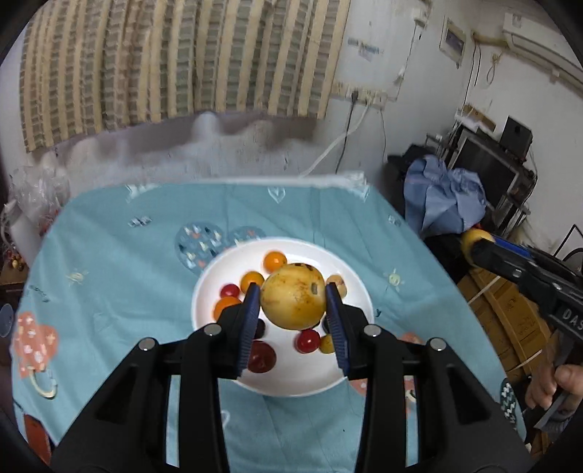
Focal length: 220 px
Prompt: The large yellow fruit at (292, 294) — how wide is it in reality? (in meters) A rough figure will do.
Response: 0.03m

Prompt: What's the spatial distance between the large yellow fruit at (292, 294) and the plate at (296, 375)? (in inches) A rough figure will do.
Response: 8in

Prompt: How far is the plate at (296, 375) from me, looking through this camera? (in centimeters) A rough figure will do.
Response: 24cm

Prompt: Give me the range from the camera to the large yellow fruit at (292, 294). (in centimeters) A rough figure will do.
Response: 11cm

